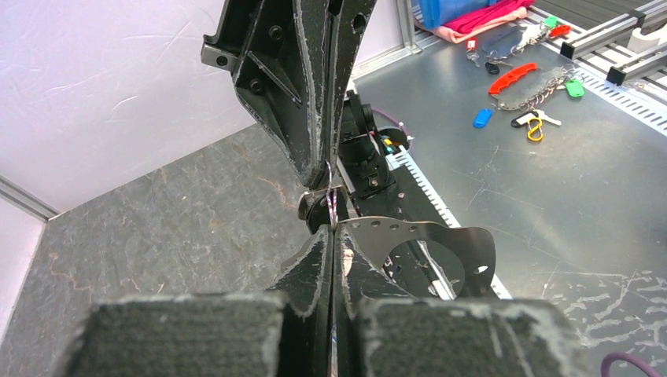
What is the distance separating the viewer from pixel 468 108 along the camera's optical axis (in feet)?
2.162

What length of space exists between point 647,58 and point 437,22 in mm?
412

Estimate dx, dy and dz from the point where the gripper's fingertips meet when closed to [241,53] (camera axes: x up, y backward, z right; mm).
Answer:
(92, -33, -51)

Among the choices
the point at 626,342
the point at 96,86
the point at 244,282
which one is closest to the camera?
the point at 626,342

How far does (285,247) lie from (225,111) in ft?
1.411

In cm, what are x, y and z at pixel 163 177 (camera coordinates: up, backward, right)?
(2.8, -80.7, -41.9)

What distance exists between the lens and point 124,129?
78.8 cm

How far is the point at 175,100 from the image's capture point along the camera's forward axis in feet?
2.559

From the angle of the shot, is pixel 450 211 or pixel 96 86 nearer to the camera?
pixel 450 211

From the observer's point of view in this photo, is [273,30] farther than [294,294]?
Yes

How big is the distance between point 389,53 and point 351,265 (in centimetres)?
84.4

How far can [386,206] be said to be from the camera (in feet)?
1.872

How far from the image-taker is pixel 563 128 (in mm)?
566

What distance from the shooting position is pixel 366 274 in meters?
0.092

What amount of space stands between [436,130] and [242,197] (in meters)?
0.403

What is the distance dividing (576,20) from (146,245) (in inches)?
40.46

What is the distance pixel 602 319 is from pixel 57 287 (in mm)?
921

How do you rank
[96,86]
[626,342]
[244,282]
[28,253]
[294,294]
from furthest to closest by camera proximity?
[28,253] → [96,86] → [244,282] → [626,342] → [294,294]

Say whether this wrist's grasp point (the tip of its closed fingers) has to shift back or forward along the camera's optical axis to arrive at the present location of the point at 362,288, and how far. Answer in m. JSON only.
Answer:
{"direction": "back", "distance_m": 0.067}

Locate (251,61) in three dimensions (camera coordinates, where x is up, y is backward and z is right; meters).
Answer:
(0.067, -0.178, -0.046)

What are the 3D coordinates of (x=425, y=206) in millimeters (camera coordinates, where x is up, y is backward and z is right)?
(-27, -548, 140)

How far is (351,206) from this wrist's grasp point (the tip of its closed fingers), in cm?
44.5

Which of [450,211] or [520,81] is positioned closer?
[450,211]

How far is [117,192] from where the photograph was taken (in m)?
0.824

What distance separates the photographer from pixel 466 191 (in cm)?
54.5

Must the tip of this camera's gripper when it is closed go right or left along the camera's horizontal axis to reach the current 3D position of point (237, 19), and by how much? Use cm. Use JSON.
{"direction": "left", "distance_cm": 5.1}

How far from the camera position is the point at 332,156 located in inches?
5.88
